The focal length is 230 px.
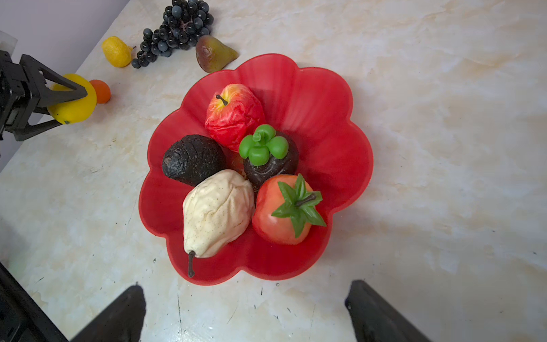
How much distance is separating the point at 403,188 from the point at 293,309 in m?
0.15

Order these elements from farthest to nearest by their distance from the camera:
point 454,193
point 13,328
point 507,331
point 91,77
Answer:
point 91,77 → point 13,328 → point 454,193 → point 507,331

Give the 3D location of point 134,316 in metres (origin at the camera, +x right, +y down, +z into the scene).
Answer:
(-0.054, 0.052, 0.083)

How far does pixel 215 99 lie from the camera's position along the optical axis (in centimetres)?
26.1

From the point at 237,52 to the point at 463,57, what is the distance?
0.31 m

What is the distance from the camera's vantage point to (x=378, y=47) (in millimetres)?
320

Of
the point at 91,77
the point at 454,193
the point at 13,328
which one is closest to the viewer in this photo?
the point at 454,193

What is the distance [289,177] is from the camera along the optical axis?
20.6 centimetres

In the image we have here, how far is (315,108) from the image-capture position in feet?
0.88

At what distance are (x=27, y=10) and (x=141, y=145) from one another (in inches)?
18.75

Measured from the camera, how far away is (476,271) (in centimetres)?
20.5

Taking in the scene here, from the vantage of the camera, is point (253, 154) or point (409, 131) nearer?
point (253, 154)

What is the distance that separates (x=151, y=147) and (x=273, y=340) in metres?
0.24

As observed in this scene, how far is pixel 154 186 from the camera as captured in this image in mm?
260

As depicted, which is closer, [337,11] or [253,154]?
[253,154]

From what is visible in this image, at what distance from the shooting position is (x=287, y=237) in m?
0.19

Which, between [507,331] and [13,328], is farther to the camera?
[13,328]

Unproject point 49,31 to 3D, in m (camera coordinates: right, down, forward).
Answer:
(-0.560, -0.325, 0.500)

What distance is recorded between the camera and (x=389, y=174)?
250 millimetres

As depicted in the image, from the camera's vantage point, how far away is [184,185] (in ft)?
0.92

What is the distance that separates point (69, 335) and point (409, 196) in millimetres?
415

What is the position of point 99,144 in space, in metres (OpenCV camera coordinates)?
(-0.323, -0.046, 0.387)

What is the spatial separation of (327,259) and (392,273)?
2.12 inches
